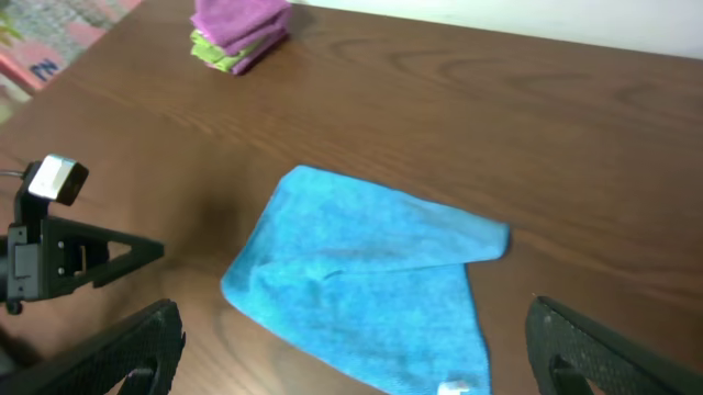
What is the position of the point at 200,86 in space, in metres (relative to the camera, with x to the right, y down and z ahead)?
(-0.273, -0.203, 0.656)

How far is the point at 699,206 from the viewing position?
1.228 ft

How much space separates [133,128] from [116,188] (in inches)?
4.97

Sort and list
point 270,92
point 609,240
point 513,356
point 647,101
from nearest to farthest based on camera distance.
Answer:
point 513,356
point 609,240
point 647,101
point 270,92

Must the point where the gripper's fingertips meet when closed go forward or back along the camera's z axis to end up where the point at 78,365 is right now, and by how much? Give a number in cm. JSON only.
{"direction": "back", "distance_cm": 3.3}

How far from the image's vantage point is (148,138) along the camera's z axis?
613 millimetres

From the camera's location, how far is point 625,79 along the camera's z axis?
18.57 inches

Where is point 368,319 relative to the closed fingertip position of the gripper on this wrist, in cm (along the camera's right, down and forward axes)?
(2.2, 9.9, 29.0)

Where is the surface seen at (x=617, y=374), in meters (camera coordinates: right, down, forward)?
(0.049, 0.033, 0.064)

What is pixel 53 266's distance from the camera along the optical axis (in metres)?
0.283

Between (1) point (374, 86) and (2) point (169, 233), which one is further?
(1) point (374, 86)

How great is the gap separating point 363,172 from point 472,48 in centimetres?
27.6

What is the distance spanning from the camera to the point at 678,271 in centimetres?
34.8

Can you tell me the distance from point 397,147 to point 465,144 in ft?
0.296

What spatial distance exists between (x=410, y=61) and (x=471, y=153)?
0.663 ft

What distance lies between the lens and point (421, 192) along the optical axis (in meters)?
0.451

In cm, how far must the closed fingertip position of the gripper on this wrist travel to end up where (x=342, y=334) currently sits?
30.9

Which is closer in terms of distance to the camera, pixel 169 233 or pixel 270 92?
pixel 169 233

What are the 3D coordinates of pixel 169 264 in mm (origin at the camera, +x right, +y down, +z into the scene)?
(-239, 93, 476)

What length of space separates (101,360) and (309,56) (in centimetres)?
63.0

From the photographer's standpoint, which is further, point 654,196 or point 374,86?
point 374,86

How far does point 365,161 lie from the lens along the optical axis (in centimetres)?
49.2

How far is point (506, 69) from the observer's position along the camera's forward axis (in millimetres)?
522

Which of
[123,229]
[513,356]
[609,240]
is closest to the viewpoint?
[513,356]

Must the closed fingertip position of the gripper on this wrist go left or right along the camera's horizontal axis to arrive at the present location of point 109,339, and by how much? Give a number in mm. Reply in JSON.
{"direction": "left", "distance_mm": 47}

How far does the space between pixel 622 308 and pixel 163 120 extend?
2.308ft

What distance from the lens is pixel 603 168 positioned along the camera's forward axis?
1.367 ft
